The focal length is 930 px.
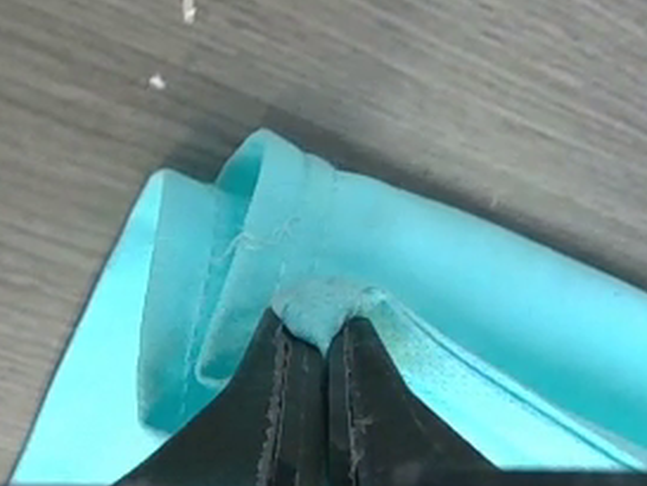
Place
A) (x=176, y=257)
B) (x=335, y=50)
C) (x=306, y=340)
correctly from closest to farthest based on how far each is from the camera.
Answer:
(x=306, y=340), (x=176, y=257), (x=335, y=50)

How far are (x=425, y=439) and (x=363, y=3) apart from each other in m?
0.109

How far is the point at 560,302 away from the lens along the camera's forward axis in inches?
7.31

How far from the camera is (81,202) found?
183 mm

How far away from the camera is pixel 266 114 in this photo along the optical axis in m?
0.183

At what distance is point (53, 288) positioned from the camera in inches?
7.39

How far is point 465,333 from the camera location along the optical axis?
0.576 ft

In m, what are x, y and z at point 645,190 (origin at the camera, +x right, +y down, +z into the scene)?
(0.071, -0.012, 0.205)

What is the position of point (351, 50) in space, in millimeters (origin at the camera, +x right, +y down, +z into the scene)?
(6, -38, 182)

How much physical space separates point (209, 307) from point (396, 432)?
0.070 metres

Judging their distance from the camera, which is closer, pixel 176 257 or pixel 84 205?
pixel 176 257

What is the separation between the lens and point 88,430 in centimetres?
19.8

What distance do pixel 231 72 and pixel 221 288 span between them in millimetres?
45

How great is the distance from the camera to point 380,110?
0.614 feet

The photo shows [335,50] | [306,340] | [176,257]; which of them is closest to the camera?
[306,340]

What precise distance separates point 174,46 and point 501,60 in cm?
6.6

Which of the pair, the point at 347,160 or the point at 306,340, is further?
the point at 347,160

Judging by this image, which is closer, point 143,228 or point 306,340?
point 306,340

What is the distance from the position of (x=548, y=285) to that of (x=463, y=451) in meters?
0.103

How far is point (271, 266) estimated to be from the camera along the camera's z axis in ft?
0.525

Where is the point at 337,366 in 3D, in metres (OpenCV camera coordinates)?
(0.002, 0.015, 0.117)

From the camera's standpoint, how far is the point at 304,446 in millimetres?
92

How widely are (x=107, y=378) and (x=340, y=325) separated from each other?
79mm
